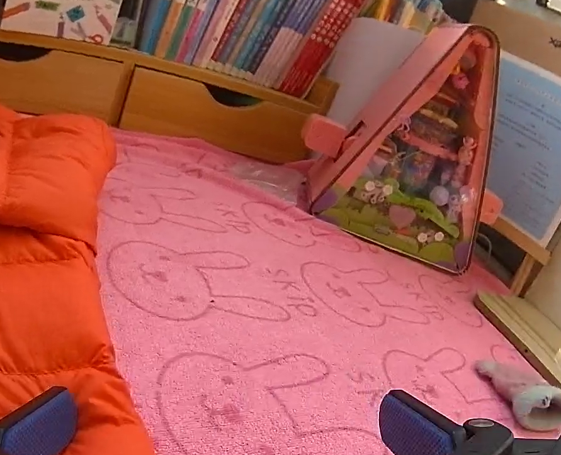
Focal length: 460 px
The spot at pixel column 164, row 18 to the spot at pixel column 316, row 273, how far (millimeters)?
Approx. 328 millimeters.
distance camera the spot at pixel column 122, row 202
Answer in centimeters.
Approx. 34 centimeters.
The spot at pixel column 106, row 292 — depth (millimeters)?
Approx. 234 millimeters.
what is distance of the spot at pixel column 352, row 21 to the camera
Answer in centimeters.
Approx. 57 centimeters.
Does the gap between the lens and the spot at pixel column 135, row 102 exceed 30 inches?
No.
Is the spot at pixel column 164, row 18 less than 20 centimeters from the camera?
No.
